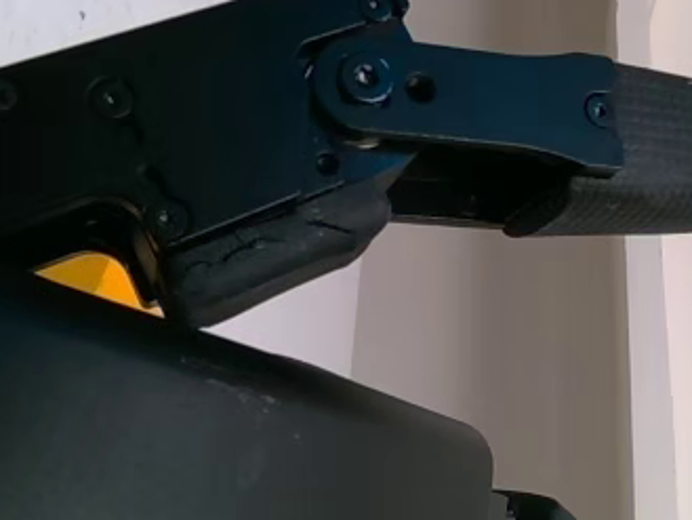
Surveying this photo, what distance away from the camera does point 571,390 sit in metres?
0.81

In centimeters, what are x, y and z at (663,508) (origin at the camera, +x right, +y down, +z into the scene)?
(28.3, 22.1, 72.0)

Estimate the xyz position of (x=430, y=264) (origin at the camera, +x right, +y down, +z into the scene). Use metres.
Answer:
(0.087, 0.004, 0.847)

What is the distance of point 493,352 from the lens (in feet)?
2.71

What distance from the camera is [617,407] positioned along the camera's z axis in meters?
0.79

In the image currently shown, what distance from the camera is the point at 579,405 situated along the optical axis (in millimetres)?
805

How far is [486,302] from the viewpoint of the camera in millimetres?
839

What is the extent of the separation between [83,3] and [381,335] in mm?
557

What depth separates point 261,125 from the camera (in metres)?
0.08

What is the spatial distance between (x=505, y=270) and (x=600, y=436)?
18.9 centimetres

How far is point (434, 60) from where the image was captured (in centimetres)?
8.6

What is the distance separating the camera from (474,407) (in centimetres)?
81.2

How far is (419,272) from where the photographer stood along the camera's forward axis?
0.84m

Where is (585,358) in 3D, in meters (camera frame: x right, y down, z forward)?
(0.241, 0.099, 0.817)
